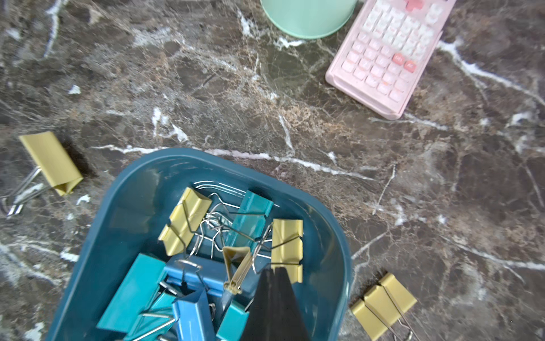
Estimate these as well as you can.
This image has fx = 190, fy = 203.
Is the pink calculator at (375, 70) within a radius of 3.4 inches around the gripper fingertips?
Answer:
no
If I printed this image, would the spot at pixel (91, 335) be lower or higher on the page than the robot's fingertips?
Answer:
lower
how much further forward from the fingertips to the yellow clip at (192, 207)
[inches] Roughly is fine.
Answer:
3 inches
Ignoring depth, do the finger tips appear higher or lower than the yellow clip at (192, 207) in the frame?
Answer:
lower
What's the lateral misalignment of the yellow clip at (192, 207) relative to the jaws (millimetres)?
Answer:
left 70 millimetres
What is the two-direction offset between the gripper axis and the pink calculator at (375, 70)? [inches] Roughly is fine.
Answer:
right 4 inches, up 3 inches
